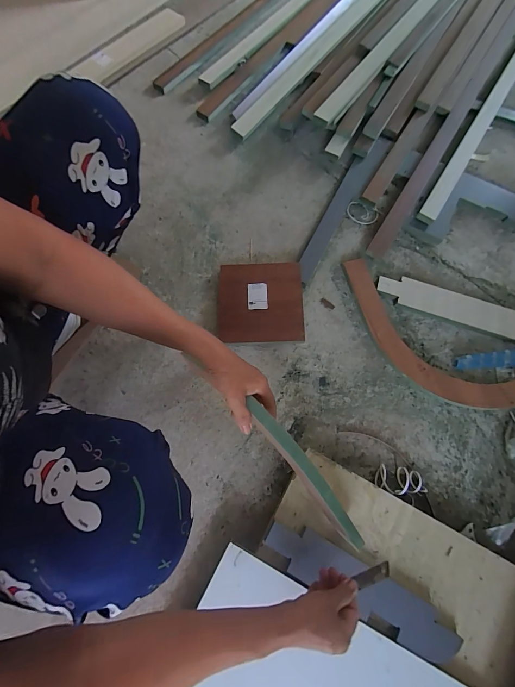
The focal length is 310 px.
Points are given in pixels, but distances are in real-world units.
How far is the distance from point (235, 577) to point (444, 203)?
2.824 feet

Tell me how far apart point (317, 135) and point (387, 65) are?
8.81 inches

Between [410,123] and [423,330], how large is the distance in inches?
21.03

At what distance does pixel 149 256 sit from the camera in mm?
688

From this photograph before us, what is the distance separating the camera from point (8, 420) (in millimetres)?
278

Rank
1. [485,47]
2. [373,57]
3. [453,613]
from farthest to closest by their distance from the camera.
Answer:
1. [485,47]
2. [373,57]
3. [453,613]

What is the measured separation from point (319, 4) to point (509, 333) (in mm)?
1010

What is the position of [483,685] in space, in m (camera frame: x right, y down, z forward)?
(0.329, 0.498, 0.453)

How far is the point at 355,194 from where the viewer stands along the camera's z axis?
0.743 metres

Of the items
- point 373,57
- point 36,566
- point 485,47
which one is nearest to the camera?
point 36,566

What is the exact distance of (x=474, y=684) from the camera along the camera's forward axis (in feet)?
1.481

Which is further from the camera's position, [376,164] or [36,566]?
[376,164]

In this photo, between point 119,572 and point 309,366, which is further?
point 309,366

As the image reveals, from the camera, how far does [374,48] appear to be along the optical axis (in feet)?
2.470

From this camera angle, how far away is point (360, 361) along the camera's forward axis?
64.7cm

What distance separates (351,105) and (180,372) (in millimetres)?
741

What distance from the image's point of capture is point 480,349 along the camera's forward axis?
0.646 meters

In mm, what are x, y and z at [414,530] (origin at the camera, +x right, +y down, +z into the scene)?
(265, 314, 523)

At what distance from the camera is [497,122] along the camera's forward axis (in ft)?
2.611

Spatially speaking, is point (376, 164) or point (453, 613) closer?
point (453, 613)

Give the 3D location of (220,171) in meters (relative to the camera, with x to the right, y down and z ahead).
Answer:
(-0.091, -0.425, 0.768)

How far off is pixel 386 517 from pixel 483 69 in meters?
1.133

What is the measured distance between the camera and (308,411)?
0.614 m
